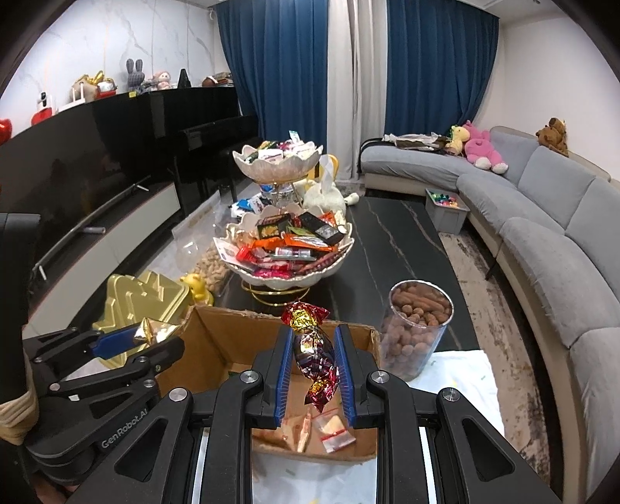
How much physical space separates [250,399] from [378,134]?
2.60m

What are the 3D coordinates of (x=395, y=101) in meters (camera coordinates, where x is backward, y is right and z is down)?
(-1.875, 0.823, -1.654)

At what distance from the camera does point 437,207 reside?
4.508ft

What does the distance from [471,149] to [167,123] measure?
2.56 meters

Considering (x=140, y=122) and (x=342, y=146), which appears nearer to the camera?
(x=140, y=122)

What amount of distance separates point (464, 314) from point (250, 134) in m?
2.41

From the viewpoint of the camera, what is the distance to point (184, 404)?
0.189ft

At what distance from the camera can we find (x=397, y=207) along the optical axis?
0.86 m

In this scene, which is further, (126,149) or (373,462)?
(126,149)

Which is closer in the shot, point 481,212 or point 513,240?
point 513,240

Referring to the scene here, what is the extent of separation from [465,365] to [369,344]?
0.24 m

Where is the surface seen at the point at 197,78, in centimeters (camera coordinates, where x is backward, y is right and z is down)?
(-167.8, -121.0, -196.2)

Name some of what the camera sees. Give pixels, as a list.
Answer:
- grey sofa [543, 240]

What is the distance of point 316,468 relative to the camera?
24.0cm

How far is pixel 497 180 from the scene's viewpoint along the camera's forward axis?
51.77 inches

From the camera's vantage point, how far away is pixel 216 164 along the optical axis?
5.721 feet

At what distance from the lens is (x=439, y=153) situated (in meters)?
1.68

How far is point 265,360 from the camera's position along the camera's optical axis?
8.9cm
